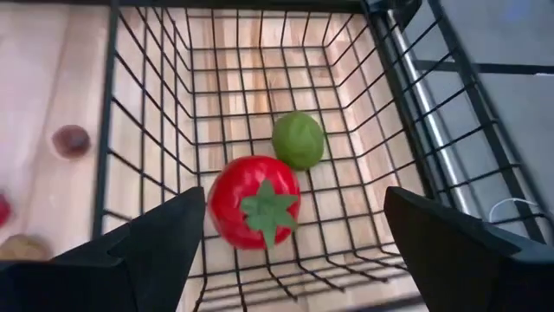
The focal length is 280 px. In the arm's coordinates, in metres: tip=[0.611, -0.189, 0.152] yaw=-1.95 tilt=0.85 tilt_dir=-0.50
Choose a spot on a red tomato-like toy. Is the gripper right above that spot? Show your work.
Red tomato-like toy: pixel (254, 191)
Spot straight below the gripper: (272, 244)
Error right in the image ≈ -0.014 m
Error up in the image ≈ 0.031 m
Image right, in the arm's axes = (cos(yaw), sin(yaw)) = (cos(-1.95), sin(-1.95)) = (-0.370, -0.929)
Image up, in the arm's axes = (-sin(yaw), cos(yaw)) = (0.929, -0.370)
Move = error right · image right + error up · image up = -0.014 · (-0.370, -0.929) + 0.031 · (0.929, -0.370) = (0.034, 0.002) m
Target = tip + move = (0.611, -0.189) + (0.034, 0.002) = (0.645, -0.187) m
Length of the move = √(0.034² + 0.002²) = 0.034 m
Lined up (within 0.02 m)? 0.034 ≥ 0.02, so no
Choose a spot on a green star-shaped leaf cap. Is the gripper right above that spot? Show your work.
Green star-shaped leaf cap: pixel (264, 206)
Spot straight below the gripper: (272, 244)
Error right in the image ≈ -0.008 m
Error up in the image ≈ 0.022 m
Image right, in the arm's axes = (cos(yaw), sin(yaw)) = (cos(-1.95), sin(-1.95)) = (-0.370, -0.929)
Image up, in the arm's axes = (-sin(yaw), cos(yaw)) = (0.929, -0.370)
Move = error right · image right + error up · image up = -0.008 · (-0.370, -0.929) + 0.022 · (0.929, -0.370) = (0.023, -0.001) m
Target = tip + move = (0.611, -0.189) + (0.023, -0.001) = (0.634, -0.190) m
Length of the move = √(0.023² + (-0.001)²) = 0.023 m
Lined up (within 0.02 m)? 0.023 ≥ 0.02, so no
